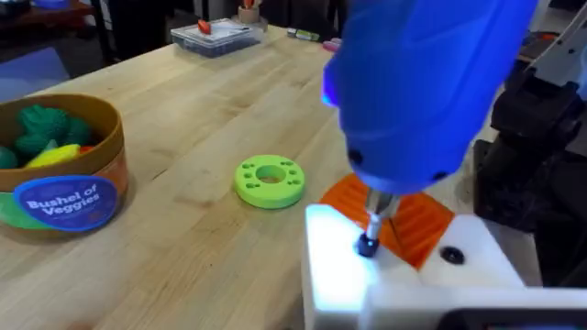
* **the green disc at pixel (270, 182) breadth:** 8.4 cm.
* **depth of the green disc at pixel (270, 182):** 43.0 cm.
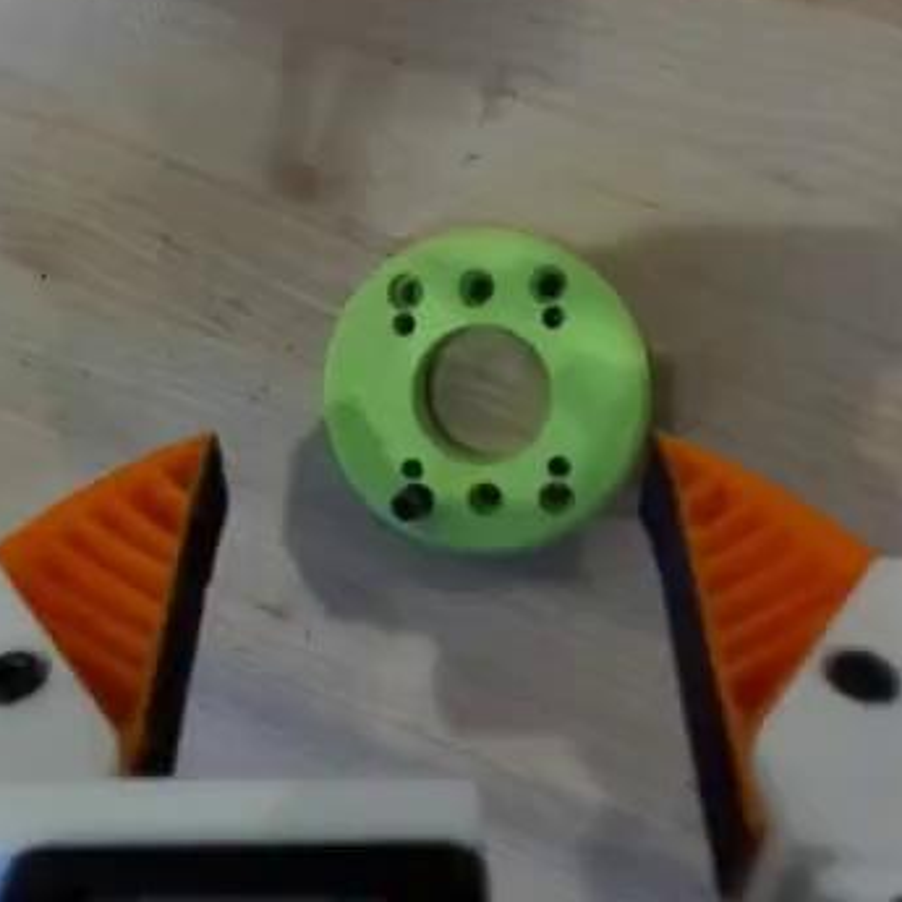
* **depth of the green disc:** 26.1 cm.
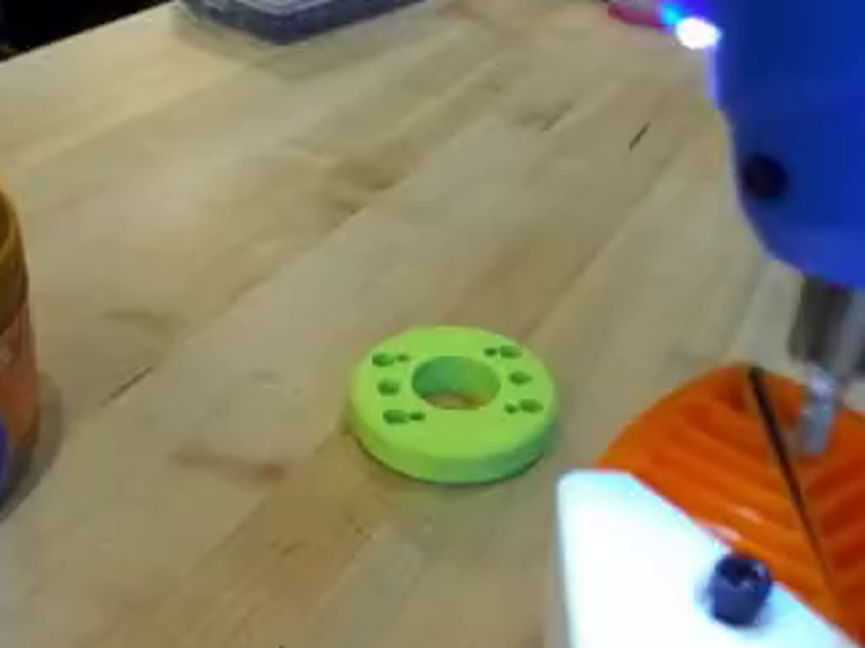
* **depth of the green disc:** 43.5 cm.
